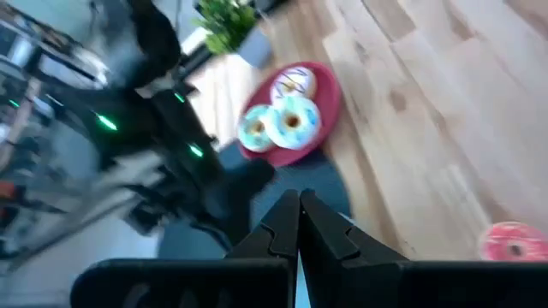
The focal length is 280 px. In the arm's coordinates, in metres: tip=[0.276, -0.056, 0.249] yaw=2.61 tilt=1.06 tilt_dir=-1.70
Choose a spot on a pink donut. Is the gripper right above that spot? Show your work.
Pink donut: pixel (512, 242)
Where the gripper would land: (429, 284)
Offset right in the image ≈ 0.079 m
Offset up in the image ≈ 0.029 m
Image right, in the arm's axes = (cos(yaw), sin(yaw)) = (cos(2.61), sin(2.61)) = (-0.862, 0.507)
Image up, in the arm's axes = (-sin(yaw), cos(yaw)) = (-0.507, -0.862)
Move = offset right × image right + offset up × image up = 0.079 × (-0.862, 0.507) + 0.029 × (-0.507, -0.862) = (-0.083, 0.015) m
New position = tip + move = (0.276, -0.056) + (-0.083, 0.015) = (0.193, -0.041) m
Distance to move = √((-0.083)² + 0.015²) = 0.084 m
Lined up (within 0.02 m)? 0.084 ≥ 0.02, so no
